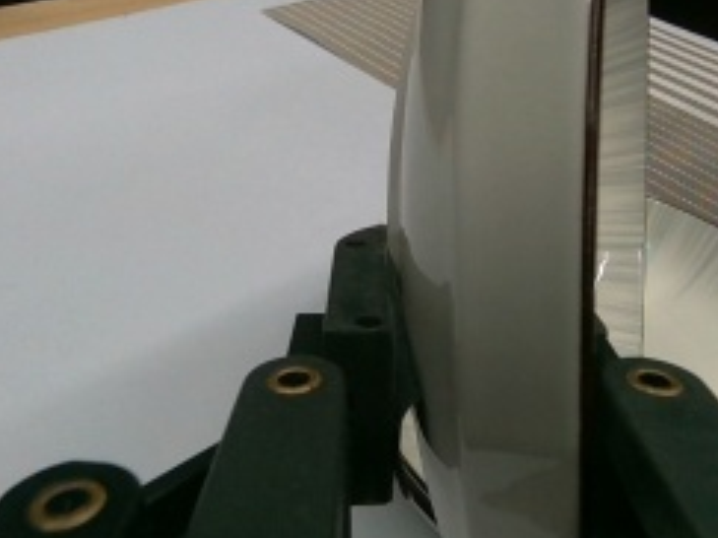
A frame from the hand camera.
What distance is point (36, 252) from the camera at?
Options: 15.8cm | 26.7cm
26.7cm
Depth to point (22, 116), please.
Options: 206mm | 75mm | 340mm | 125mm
340mm
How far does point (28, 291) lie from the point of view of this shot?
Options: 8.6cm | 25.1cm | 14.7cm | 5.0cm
25.1cm
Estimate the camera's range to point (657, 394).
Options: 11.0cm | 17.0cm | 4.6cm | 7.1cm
7.1cm
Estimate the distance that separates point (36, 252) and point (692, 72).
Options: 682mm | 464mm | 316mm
464mm
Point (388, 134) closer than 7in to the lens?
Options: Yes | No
No
